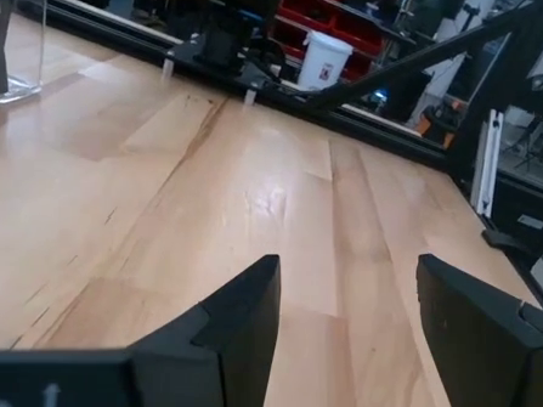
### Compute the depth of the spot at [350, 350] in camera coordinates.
0.217 meters

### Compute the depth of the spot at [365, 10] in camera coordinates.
3.432 meters

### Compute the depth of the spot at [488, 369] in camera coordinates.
0.066 meters

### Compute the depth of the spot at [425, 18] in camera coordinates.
3.090 meters

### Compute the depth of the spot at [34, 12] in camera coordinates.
0.336 meters

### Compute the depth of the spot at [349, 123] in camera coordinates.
0.540 meters

